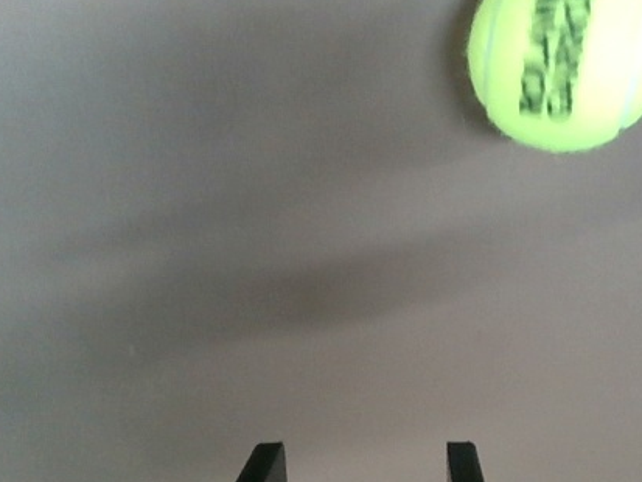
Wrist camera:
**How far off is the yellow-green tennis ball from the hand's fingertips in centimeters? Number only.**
13.5

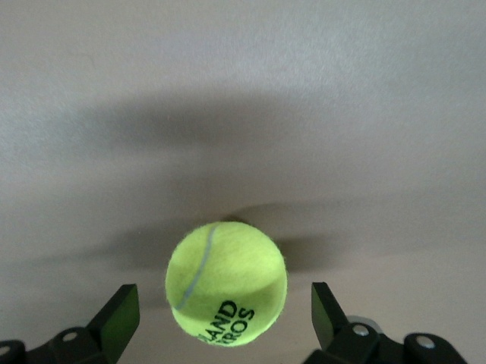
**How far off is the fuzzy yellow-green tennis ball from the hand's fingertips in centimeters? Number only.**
2.2

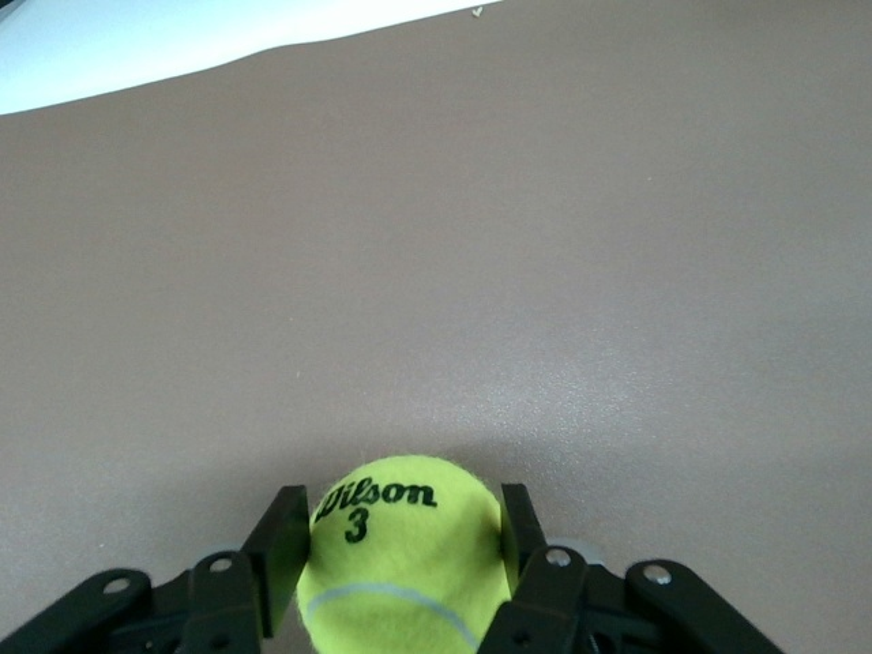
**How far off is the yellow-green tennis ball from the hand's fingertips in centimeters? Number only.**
2.7

